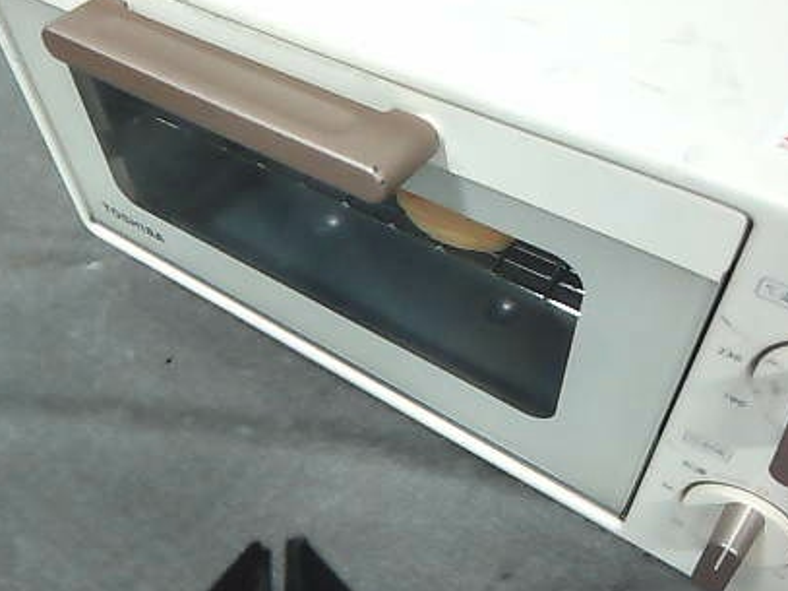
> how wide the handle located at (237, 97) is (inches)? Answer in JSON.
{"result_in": 1.0}
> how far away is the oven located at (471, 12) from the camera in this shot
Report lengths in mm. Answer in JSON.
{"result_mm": 235}
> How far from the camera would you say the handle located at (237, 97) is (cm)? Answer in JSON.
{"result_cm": 24.9}
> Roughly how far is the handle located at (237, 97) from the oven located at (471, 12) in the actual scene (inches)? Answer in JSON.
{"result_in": 2.7}
